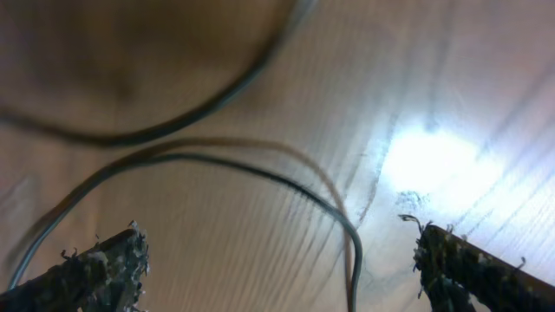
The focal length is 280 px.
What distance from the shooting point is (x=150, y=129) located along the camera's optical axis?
161 mm

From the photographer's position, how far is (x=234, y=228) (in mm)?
186

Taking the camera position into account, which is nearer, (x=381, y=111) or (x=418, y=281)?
(x=381, y=111)

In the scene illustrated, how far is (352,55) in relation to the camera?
150 mm

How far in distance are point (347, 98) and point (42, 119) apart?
0.565 ft

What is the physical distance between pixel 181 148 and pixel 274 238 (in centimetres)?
8.5

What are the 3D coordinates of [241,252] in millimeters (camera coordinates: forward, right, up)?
(193, -23, -67)

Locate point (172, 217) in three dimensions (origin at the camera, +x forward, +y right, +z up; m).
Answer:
(0.182, -0.067, -0.041)

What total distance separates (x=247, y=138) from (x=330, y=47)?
0.067m

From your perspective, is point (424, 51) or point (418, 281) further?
point (418, 281)

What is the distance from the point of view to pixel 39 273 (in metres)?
0.196

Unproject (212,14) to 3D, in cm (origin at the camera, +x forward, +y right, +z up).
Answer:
(14.1, -3.1, 7.1)

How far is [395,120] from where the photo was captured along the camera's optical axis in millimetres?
163

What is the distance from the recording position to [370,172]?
17.4 cm

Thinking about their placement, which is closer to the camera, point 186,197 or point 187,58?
point 187,58

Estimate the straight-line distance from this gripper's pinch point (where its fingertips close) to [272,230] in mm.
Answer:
94

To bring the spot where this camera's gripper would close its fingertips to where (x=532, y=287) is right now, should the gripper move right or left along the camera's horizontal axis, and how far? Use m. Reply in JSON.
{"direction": "right", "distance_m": 0.052}

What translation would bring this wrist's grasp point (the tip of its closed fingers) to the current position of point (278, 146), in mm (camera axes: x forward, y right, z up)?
(72, 3, 40)

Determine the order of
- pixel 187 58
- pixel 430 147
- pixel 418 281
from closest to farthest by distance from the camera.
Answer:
pixel 187 58 → pixel 430 147 → pixel 418 281

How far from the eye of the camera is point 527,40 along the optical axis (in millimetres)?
149

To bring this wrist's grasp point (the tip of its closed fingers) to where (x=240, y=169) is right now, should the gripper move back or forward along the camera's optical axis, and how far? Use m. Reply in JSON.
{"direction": "forward", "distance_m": 0.077}

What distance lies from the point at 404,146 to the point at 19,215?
24.6 centimetres

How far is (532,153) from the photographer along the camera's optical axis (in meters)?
0.173

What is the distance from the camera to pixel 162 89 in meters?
0.154

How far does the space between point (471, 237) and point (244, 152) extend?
167 mm

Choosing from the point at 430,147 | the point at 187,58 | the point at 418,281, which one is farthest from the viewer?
the point at 418,281

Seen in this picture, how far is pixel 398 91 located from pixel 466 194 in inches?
3.38
